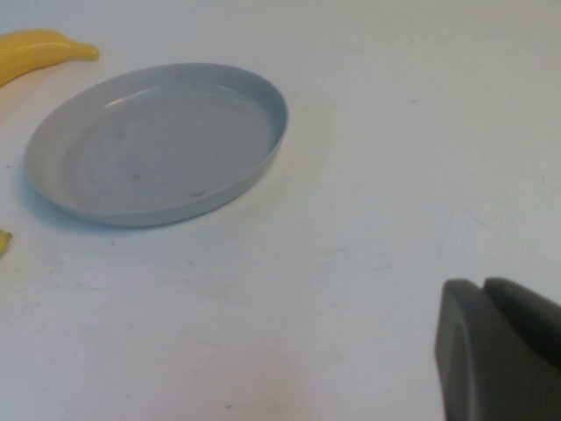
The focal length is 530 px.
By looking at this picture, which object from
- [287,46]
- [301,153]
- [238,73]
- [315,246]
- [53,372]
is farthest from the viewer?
[287,46]

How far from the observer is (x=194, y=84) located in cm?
44.4

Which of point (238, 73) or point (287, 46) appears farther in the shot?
point (287, 46)

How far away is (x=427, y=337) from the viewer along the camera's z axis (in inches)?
10.11

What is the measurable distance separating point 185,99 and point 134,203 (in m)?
0.127

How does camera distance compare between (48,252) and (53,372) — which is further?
(48,252)

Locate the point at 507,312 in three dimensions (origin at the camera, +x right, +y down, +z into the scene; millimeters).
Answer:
(42, 17, 98)

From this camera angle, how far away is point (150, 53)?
0.517 m

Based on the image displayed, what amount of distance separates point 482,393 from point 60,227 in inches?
12.43

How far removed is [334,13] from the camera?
545 mm

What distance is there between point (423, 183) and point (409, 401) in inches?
5.95

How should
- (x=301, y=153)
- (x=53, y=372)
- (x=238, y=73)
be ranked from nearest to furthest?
(x=53, y=372)
(x=301, y=153)
(x=238, y=73)

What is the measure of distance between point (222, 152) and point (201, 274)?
11.2 centimetres

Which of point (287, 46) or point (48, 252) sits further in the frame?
point (287, 46)

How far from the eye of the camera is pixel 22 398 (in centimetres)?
25.3

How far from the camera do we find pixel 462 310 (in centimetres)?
10.2

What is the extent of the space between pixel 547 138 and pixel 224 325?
25.2 centimetres

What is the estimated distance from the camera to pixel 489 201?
0.322m

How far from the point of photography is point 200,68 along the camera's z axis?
1.455 feet

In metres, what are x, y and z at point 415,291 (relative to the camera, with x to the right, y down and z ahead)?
(0.071, 0.036, 0.278)

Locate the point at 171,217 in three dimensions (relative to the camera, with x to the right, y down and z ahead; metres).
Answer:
(-0.066, -0.002, 0.326)

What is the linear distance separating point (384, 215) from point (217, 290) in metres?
0.110

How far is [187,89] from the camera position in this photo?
44.3cm
